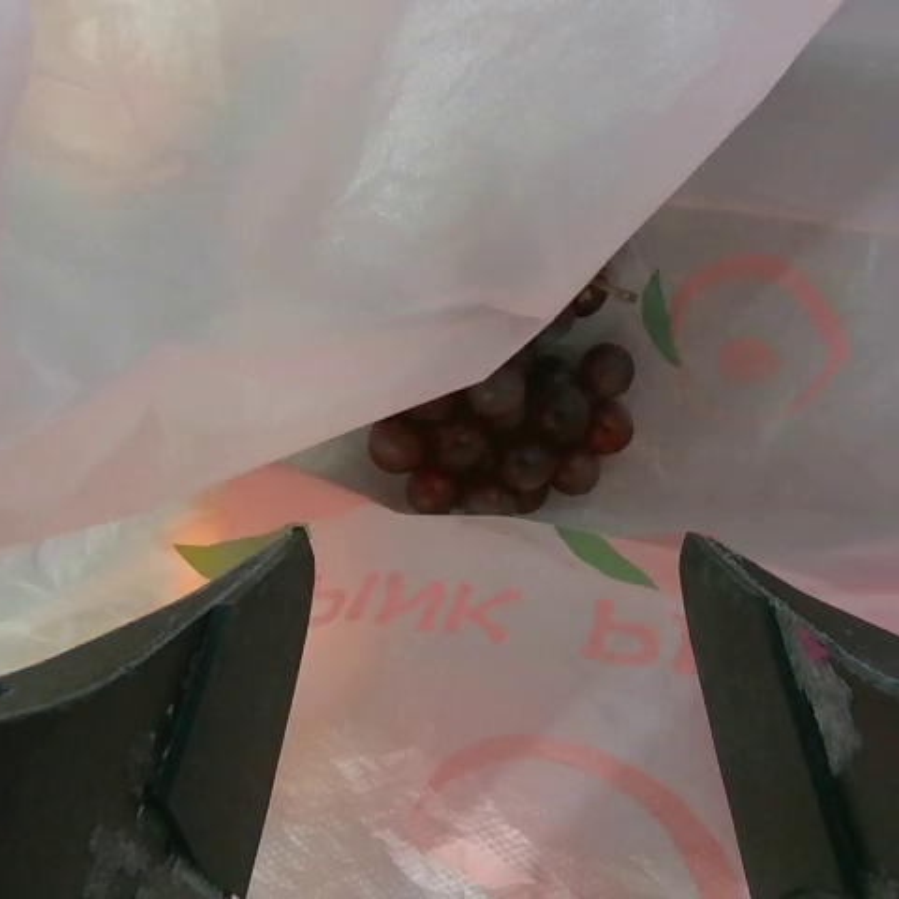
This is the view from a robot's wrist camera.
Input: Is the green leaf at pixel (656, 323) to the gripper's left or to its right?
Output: right
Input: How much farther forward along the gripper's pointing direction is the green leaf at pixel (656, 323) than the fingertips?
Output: around 5 inches
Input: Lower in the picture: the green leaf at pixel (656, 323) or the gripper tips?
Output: the gripper tips
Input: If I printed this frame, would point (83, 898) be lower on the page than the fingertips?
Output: yes
